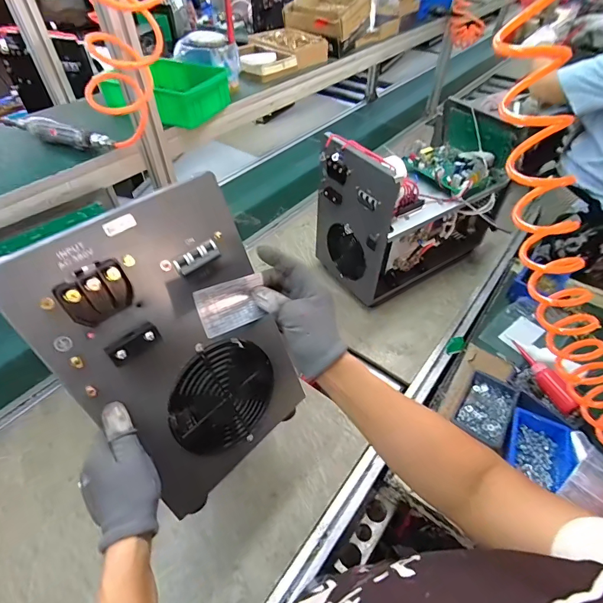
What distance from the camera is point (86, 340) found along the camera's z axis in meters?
0.339

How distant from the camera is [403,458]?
14.96 inches

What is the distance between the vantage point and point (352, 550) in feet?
2.136

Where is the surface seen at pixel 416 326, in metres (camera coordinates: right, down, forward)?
(0.296, 0.063, 0.935)

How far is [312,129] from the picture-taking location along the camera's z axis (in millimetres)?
1860

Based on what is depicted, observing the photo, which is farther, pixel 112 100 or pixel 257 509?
pixel 112 100

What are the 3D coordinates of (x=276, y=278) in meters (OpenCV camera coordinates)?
(-0.028, -0.026, 0.408)

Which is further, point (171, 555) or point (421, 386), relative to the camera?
point (421, 386)

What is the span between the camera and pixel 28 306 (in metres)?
0.307

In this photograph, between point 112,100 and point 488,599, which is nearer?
point 488,599

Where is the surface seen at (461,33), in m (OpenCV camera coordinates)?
(0.668, -1.120, 1.515)

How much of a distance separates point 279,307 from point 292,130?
65.47 inches

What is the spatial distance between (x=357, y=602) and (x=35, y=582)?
611 millimetres

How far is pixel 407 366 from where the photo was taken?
2.769 feet

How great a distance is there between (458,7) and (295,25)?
0.804 metres

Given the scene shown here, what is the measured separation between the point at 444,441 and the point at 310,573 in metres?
0.400

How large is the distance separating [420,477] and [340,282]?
665 mm

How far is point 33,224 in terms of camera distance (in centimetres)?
63.7

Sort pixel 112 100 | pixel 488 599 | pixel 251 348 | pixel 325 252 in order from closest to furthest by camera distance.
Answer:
pixel 488 599 < pixel 251 348 < pixel 112 100 < pixel 325 252

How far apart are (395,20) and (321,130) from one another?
2.178ft

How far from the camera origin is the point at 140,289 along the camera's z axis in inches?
14.50

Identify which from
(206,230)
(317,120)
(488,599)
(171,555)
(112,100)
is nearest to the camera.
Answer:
(488,599)

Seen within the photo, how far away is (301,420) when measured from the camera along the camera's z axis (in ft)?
2.455
